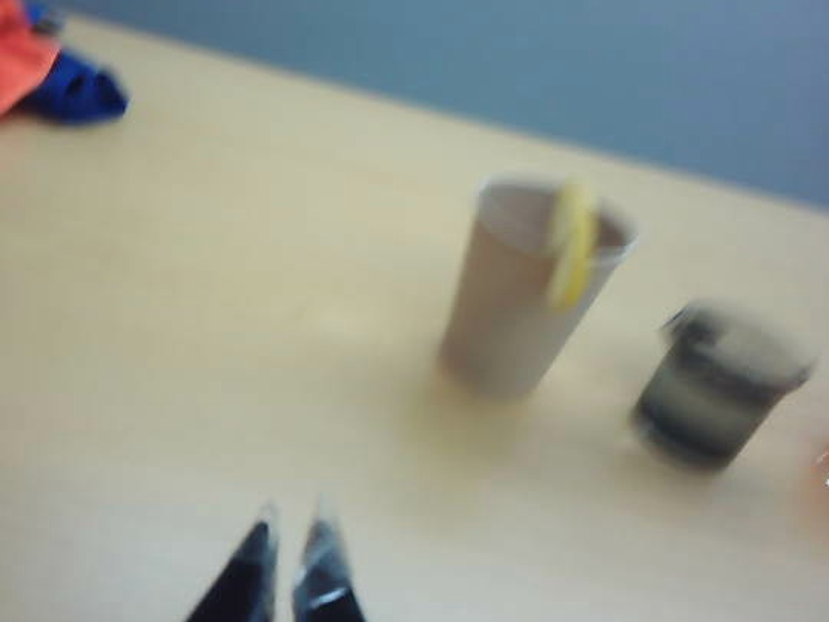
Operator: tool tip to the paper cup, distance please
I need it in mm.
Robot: The paper cup is located 235 mm from the end effector's fingertips.
